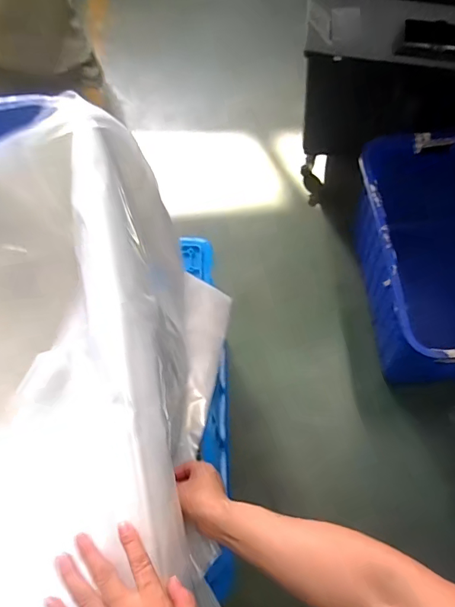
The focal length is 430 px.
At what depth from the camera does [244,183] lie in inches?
73.79

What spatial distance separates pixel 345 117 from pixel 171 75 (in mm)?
891

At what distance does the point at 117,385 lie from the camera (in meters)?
0.474

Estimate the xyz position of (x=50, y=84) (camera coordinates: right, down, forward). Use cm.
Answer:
(-68.8, -84.5, 197.3)

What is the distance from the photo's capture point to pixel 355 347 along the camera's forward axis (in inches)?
54.83

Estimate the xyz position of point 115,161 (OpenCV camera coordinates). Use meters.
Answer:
(-0.165, -0.208, 0.725)

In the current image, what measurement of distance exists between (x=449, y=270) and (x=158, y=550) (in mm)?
1376

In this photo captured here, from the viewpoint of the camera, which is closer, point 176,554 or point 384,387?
point 176,554

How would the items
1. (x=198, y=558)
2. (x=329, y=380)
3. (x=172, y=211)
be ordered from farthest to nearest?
(x=172, y=211) > (x=329, y=380) > (x=198, y=558)

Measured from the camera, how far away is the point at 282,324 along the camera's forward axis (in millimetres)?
1683

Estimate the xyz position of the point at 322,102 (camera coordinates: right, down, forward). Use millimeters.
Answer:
(324, -650, 1528)

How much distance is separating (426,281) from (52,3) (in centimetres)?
174.6

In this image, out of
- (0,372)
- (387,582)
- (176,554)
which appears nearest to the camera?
(387,582)

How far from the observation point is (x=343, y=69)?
140.1 cm

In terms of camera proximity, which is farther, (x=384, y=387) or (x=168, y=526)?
(x=384, y=387)

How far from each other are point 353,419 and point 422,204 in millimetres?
755

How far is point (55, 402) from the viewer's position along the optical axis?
2.042 feet

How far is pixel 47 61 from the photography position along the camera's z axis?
199.3 centimetres

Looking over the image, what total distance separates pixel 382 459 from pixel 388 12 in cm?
129.6

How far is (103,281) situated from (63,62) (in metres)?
1.797

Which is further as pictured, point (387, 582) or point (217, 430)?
point (217, 430)

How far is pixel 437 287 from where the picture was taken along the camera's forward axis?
1495 millimetres

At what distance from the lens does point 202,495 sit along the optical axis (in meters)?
0.495
